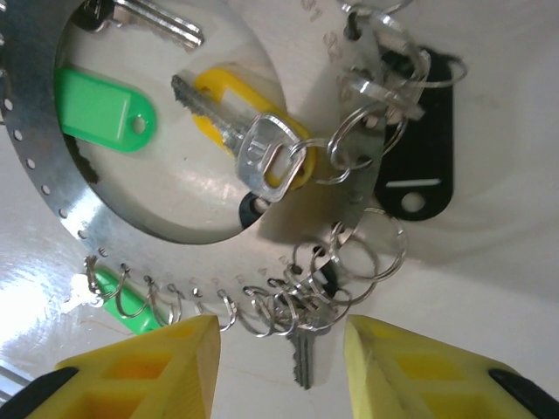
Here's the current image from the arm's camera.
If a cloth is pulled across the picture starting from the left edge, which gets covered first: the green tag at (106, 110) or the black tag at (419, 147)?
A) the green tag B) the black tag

A

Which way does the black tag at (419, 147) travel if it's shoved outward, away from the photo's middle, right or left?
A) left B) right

B

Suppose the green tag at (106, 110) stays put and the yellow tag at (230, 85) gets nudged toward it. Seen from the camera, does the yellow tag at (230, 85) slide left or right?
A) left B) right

A

